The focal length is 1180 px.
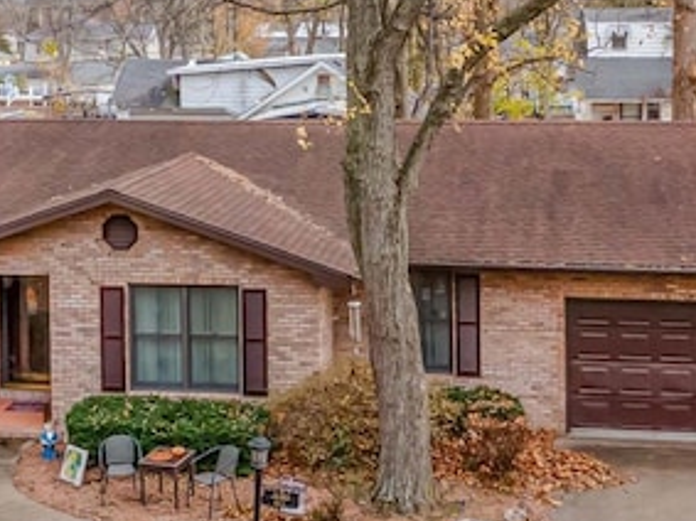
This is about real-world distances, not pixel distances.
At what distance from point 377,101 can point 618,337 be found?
6.24 metres

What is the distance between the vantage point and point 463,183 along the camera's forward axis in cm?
1869

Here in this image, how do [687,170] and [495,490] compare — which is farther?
[687,170]

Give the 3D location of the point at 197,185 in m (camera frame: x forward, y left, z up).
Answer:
(17.06, 2.17, 1.09)

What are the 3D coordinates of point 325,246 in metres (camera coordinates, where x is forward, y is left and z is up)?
(16.48, 0.31, 0.19)

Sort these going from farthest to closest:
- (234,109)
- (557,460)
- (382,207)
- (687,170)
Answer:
(234,109), (687,170), (557,460), (382,207)

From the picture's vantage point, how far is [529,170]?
18867 millimetres

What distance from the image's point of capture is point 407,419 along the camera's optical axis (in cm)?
1336

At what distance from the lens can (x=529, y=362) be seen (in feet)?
56.2

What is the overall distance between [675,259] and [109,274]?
7.77 m

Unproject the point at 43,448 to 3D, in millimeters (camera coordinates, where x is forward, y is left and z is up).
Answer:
(15779, 4054, -2493)

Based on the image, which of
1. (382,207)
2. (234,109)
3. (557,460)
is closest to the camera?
(382,207)

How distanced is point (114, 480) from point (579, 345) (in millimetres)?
6855

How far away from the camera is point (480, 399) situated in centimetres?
1647

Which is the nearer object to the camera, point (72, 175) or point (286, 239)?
point (286, 239)

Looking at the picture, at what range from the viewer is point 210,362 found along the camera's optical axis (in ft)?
52.7

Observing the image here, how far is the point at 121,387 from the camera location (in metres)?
16.1

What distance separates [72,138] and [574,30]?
32.3ft

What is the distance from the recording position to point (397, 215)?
520 inches

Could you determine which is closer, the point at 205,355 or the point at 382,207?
the point at 382,207

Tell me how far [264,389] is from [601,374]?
4.93m

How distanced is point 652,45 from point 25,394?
41338mm

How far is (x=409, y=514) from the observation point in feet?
43.6
